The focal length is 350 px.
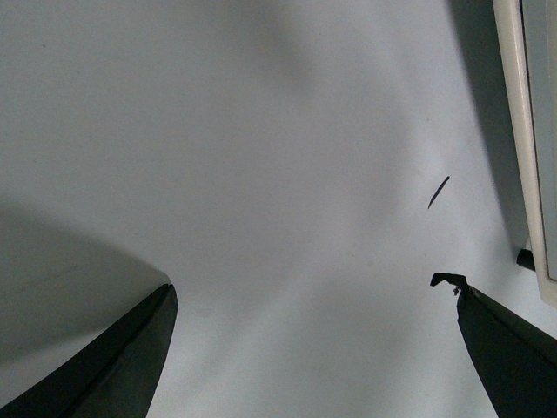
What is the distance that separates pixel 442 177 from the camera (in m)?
0.18

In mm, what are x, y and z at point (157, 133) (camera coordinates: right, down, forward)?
(-30, -20, 87)

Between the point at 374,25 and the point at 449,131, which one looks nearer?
the point at 374,25

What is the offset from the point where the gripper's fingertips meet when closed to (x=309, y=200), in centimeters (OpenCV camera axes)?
(0.2, -2.6, 2.2)

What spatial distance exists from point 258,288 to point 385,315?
9.0 cm

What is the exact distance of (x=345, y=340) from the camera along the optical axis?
0.16 metres

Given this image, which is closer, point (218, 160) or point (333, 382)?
point (218, 160)

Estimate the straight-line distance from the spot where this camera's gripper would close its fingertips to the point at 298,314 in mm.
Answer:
38

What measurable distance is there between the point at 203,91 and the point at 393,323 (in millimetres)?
156

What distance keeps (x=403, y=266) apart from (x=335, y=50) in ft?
0.37

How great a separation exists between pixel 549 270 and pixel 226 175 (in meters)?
0.26

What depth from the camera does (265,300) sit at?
0.401 feet

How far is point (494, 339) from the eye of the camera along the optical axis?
8.3 centimetres

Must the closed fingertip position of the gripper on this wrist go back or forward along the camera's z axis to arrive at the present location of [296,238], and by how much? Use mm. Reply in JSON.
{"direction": "forward", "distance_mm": 23}

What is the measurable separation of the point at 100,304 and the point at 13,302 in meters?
0.02

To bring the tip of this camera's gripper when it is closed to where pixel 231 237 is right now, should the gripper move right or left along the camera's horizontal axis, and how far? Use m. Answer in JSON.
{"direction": "left", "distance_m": 0.023}

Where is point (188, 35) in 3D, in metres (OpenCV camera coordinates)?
(-0.022, -0.044, 0.085)

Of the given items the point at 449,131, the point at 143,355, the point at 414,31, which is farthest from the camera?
the point at 449,131

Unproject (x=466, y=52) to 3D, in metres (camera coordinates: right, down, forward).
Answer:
(0.090, -0.077, 0.164)

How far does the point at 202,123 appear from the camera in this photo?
3.66 inches

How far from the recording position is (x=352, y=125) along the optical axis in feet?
0.42

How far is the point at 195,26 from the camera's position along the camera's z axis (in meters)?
0.09

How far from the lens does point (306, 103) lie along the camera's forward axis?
0.11 meters

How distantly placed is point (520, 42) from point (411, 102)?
0.04 meters

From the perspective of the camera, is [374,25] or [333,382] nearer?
[374,25]

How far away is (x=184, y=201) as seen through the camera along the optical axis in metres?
0.10

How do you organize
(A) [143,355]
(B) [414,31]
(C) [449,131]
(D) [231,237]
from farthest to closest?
(C) [449,131] > (B) [414,31] > (D) [231,237] > (A) [143,355]
